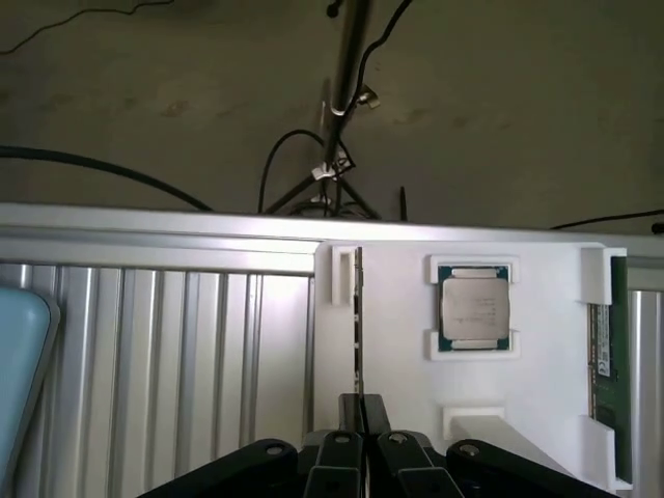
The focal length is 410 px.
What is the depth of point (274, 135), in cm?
113.0
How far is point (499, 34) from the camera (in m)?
1.21
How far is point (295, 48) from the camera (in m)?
1.16
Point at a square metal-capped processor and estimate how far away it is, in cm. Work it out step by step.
Pixel: (473, 293)
Opposite edges: (474, 268), (474, 348)
Span in pixels = 348 - 268 = 80 px
True span: about 4.9 cm
Depth = focal length * true span / span in pixels = 410 * 4.9 / 80 = 25.1 cm
